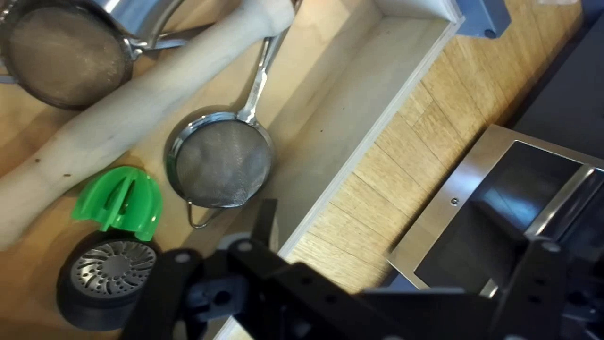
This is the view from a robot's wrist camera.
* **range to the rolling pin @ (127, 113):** 9.7in
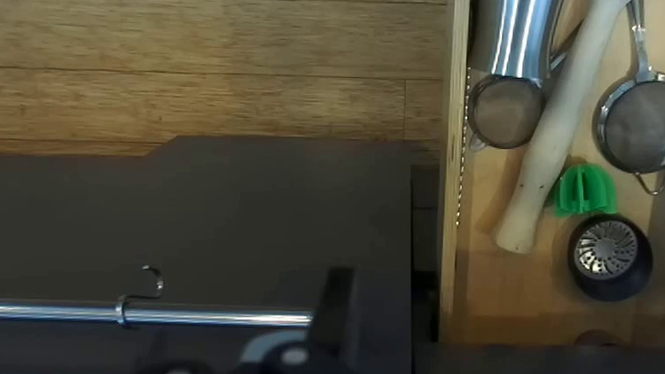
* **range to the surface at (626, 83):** 23.6in
